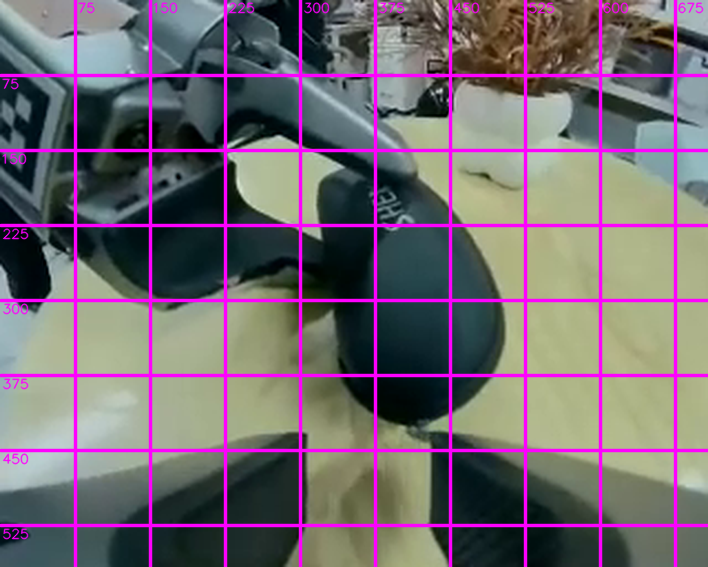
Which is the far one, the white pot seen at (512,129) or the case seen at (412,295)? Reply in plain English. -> The white pot is deeper.
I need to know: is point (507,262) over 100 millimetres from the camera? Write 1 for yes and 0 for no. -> 1
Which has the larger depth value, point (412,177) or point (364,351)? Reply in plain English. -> Point (412,177) is further away.
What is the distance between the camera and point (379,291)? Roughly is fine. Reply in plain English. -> It's roughly 112 millimetres from the lens.
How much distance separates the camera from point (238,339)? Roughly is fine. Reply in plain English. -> It's 169 millimetres away.
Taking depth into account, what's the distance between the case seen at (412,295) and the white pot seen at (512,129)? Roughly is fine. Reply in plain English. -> They're about 204 millimetres apart.
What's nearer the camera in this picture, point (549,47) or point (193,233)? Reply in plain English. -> Point (193,233) is nearer.
